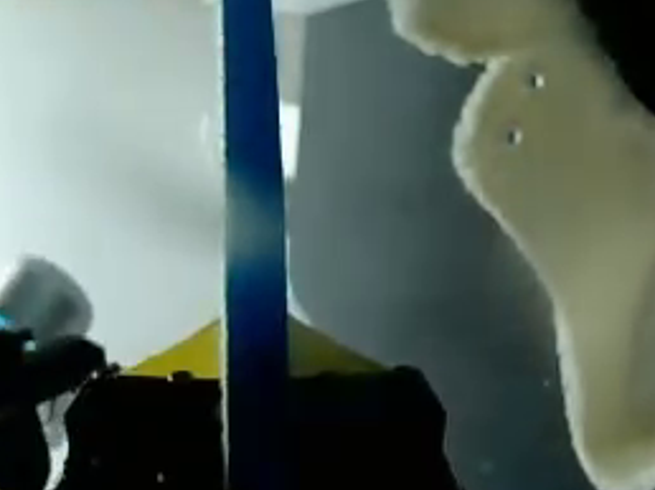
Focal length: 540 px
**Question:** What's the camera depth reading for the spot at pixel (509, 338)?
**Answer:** The z-distance from the camera to the spot at pixel (509, 338) is 0.29 m.

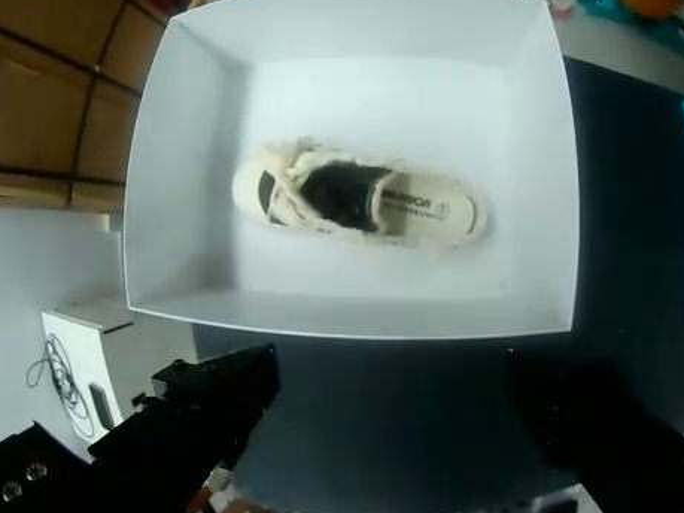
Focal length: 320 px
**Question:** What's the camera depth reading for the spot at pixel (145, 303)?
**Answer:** The z-distance from the camera to the spot at pixel (145, 303) is 0.27 m.

